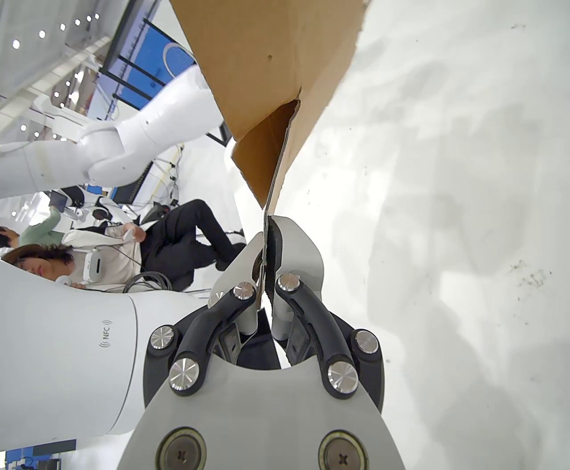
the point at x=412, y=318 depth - 198 mm.
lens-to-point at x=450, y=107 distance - 217 mm.
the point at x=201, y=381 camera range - 56 mm.
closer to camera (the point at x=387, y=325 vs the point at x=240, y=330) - The point at x=240, y=330.
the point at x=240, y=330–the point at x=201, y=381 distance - 29 mm.
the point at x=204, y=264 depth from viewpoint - 1123 mm.
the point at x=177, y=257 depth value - 1101 mm.
